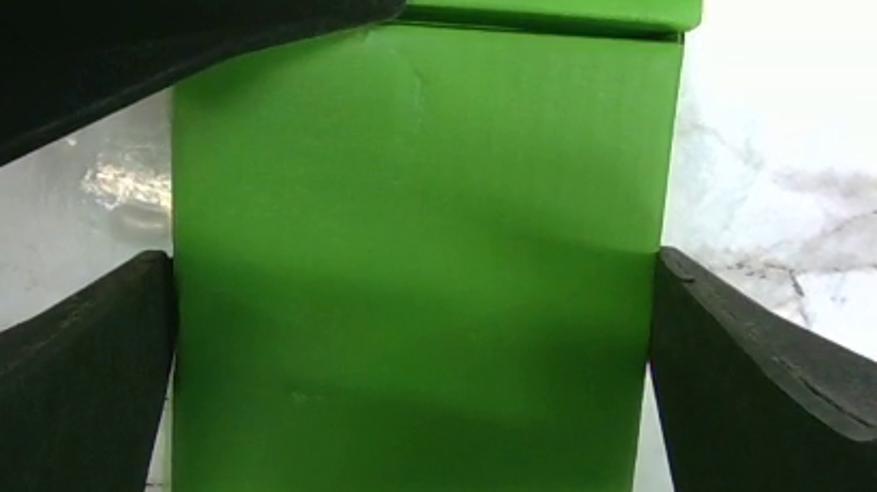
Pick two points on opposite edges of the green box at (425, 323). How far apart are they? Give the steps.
Actual size: about 7.6 cm
Endpoints: (182, 315), (646, 332)
Size in the image = sqrt((646 - 182)^2 + (332 - 315)^2) = 464 px
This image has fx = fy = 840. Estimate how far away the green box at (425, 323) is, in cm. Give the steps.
Depth = focal length * actual size / size in the image = 840 * 7.6 / 464 = 13.8 cm
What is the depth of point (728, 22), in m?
0.156
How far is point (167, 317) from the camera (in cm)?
14.0
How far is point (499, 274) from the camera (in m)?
0.137
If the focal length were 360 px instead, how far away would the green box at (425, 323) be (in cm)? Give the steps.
Depth = focal length * actual size / size in the image = 360 * 7.6 / 464 = 5.9 cm
